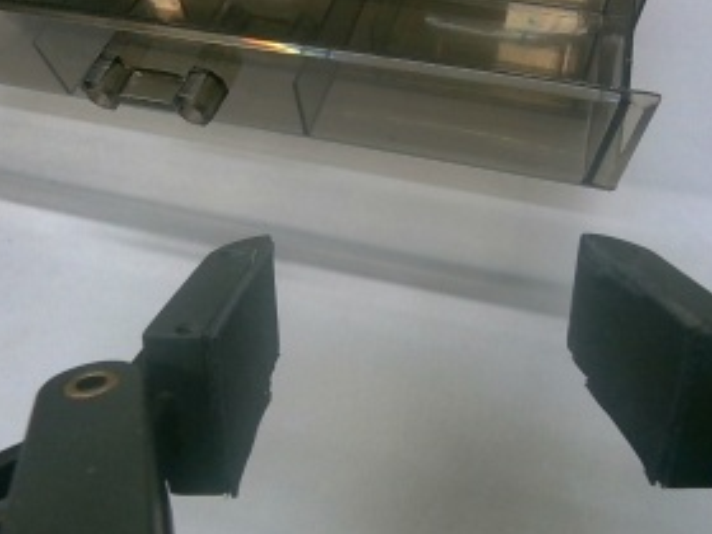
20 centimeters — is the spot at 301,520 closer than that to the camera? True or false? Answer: True.
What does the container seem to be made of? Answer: It seems to be made of clear, smoky-tinted plastic.
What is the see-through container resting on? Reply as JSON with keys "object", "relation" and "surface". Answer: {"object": "see-through container", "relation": "on", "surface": "white surface"}
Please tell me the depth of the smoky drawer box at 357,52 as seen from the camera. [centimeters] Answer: 12.3 centimeters.
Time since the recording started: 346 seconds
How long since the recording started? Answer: 346 seconds
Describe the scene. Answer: A smoky, see-through container sits on a plain white surface at the top of the view. Two dark gripper fingers reach in from the lower left and right, with an open gap between them.
